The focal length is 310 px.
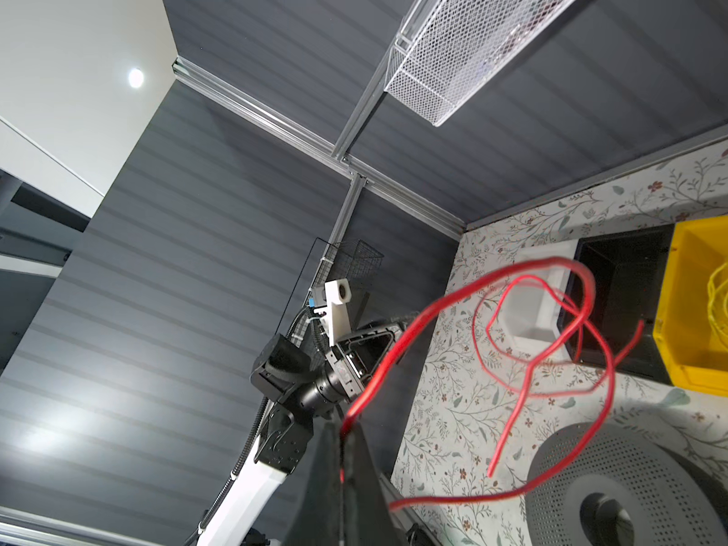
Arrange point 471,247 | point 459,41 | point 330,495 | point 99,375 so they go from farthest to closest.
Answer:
point 471,247 → point 99,375 → point 459,41 → point 330,495

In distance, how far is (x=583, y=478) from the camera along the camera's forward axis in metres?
0.399

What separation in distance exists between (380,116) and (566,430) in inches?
25.97

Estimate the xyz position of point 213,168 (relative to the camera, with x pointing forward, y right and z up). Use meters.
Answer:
(0.792, -0.406, 0.264)

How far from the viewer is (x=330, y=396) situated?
41.0 centimetres

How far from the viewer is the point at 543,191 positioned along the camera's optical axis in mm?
770

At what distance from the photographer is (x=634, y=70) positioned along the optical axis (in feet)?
1.531

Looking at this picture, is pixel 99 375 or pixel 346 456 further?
pixel 99 375

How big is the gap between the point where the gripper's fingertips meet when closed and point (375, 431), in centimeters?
88.0

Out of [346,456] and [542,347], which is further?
[542,347]

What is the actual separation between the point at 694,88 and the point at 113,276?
1118 millimetres

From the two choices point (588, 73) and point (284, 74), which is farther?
point (284, 74)

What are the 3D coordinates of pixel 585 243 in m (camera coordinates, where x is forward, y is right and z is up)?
(0.507, 0.349, 0.045)

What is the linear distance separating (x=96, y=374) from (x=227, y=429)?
0.320m

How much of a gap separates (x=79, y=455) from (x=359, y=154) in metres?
0.960

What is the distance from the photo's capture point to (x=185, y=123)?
0.777 metres

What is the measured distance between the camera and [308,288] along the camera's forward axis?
2.811 ft

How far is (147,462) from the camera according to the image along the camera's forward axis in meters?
0.686

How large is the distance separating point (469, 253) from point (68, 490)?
1.106 meters

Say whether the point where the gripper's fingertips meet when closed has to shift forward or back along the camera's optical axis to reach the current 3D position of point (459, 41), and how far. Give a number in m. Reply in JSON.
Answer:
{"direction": "forward", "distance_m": 0.284}

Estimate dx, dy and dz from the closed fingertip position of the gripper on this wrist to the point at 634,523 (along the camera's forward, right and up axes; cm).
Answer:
(24.9, 28.9, -19.6)

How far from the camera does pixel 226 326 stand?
77.1 cm

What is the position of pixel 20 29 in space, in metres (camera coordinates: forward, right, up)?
(1.007, -1.240, 0.827)

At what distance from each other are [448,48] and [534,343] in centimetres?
46.2

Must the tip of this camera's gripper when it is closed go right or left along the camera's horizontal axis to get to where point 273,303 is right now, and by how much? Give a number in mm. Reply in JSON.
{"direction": "left", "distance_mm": 240}

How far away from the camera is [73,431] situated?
2.102ft

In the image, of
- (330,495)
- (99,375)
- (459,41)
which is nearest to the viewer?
(330,495)
